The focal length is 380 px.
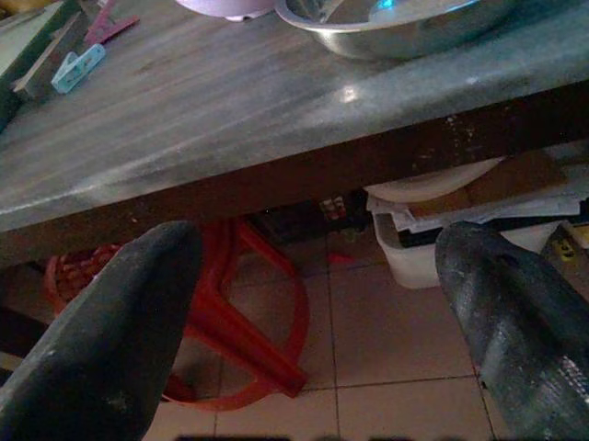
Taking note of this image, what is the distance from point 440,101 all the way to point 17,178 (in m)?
0.256

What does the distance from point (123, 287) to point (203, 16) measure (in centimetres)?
29.1

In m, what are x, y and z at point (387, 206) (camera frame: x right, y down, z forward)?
(0.159, -0.028, 0.682)

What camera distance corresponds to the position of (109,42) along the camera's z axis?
32.7 cm

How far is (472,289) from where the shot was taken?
0.086 meters

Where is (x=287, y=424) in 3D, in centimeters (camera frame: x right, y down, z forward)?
(-2.9, 42.4, 77.2)

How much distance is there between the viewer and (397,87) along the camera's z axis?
0.565ft

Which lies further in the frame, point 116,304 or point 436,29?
point 436,29

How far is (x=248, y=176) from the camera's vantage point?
204 mm

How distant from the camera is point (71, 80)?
29.3 cm

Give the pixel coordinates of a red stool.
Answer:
[248, 312]

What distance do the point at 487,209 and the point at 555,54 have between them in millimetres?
509

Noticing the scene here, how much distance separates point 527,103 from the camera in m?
0.169

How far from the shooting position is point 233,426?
2.595 ft

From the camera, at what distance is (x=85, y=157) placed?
0.223 meters

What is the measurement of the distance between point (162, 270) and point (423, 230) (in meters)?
0.630

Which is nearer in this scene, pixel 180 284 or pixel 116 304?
pixel 116 304

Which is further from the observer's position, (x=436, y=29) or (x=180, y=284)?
(x=436, y=29)
